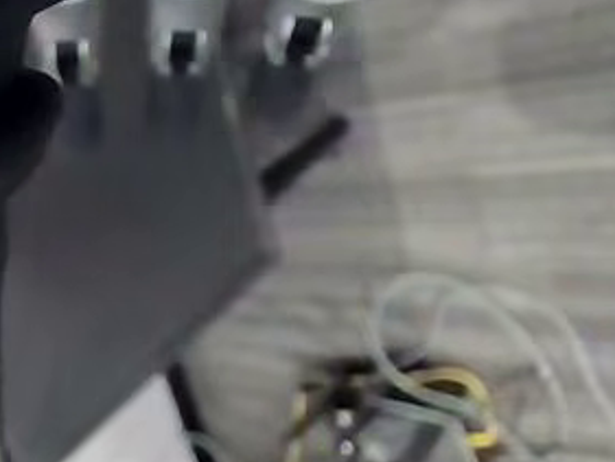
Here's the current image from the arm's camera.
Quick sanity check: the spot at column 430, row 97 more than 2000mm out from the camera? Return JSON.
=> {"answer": false}
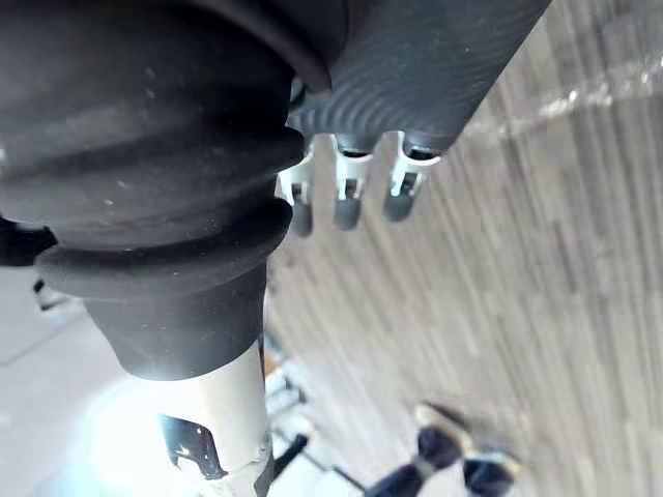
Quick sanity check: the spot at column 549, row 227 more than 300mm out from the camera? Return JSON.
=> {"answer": true}
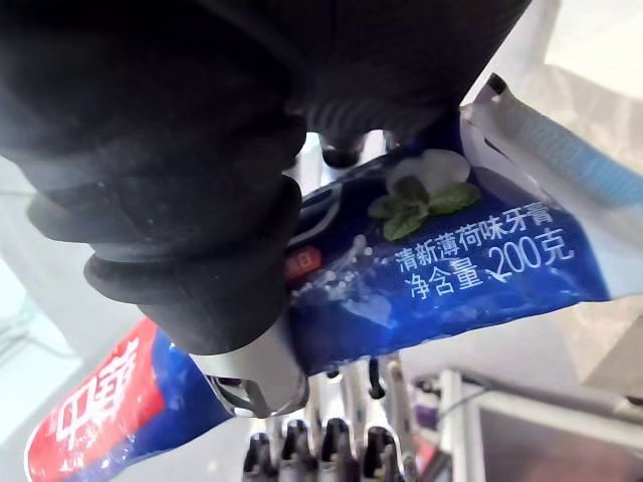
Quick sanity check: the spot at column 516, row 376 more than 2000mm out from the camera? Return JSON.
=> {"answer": false}
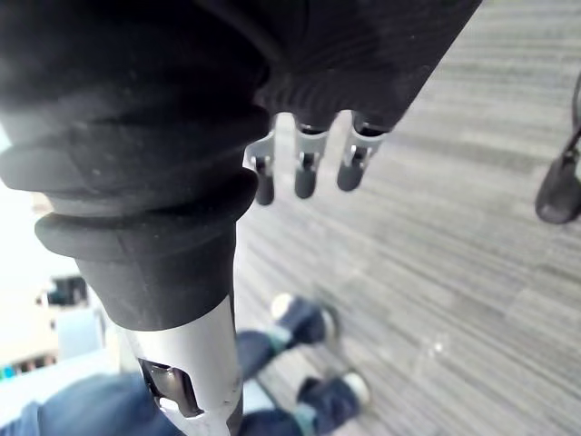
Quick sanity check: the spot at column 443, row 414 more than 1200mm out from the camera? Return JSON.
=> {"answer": false}
